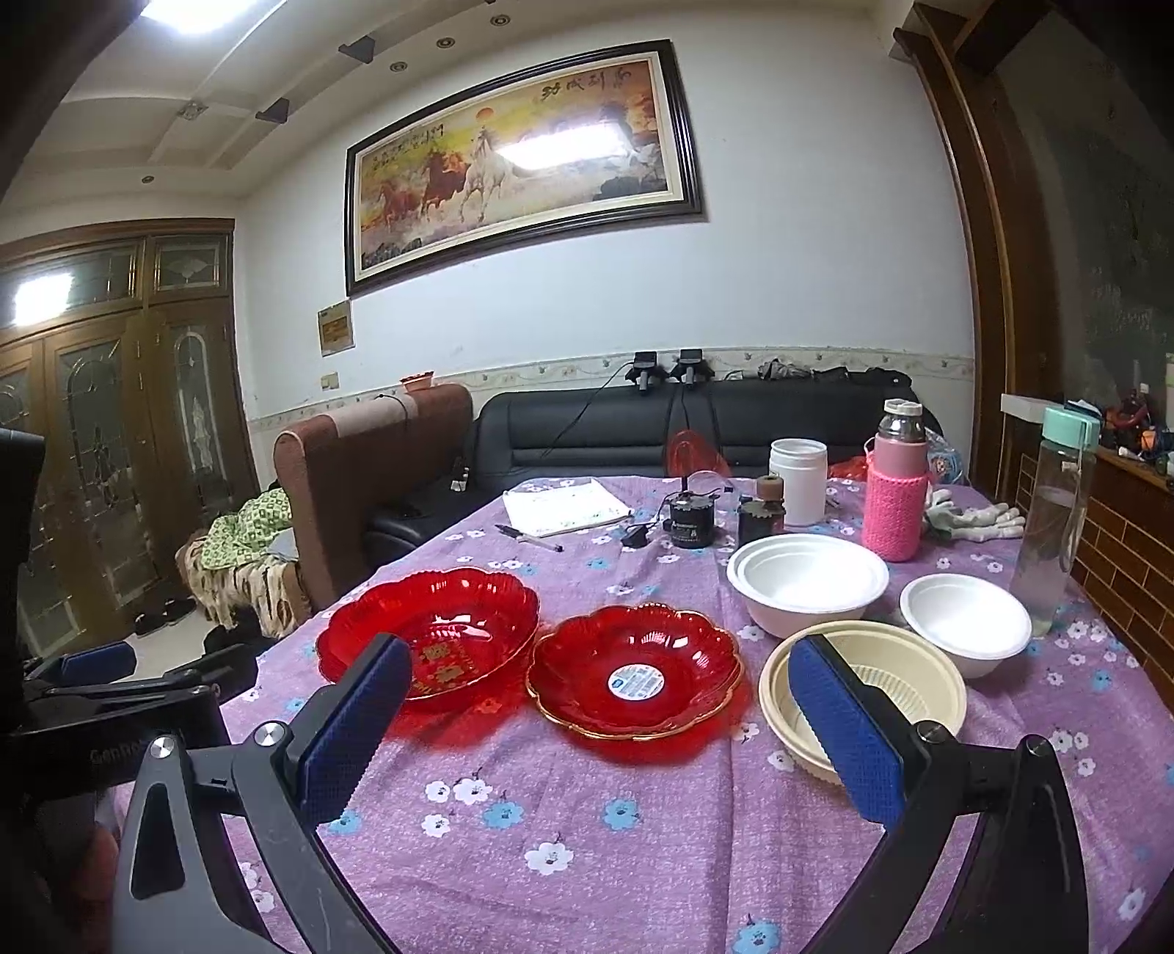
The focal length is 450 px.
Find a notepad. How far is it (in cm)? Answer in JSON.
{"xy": [566, 511], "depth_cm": 69.4}
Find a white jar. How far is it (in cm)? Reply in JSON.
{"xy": [797, 481], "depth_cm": 55.2}
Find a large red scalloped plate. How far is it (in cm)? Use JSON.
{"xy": [430, 635], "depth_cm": 40.2}
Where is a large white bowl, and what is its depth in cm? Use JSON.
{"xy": [808, 584], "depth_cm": 40.1}
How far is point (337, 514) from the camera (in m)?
1.296
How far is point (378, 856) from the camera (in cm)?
17.5
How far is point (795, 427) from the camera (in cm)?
148.8
